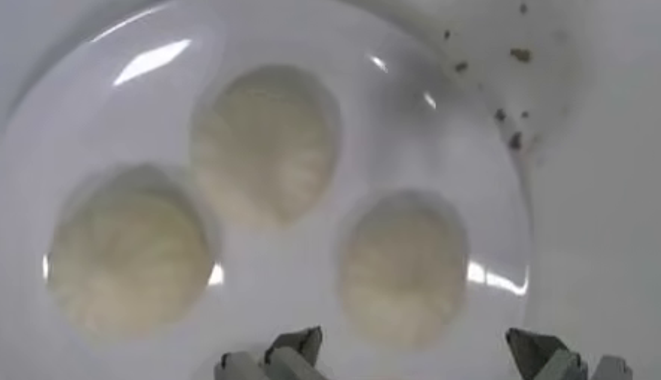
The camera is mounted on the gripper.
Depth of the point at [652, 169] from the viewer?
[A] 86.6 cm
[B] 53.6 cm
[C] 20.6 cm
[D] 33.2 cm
D
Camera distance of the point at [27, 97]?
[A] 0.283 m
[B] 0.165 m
A
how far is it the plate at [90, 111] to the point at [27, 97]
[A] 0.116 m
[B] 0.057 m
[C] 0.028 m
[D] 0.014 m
C
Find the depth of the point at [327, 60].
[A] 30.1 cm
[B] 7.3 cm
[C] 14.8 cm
A
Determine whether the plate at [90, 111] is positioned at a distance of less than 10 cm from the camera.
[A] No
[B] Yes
A
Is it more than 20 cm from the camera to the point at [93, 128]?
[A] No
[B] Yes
B
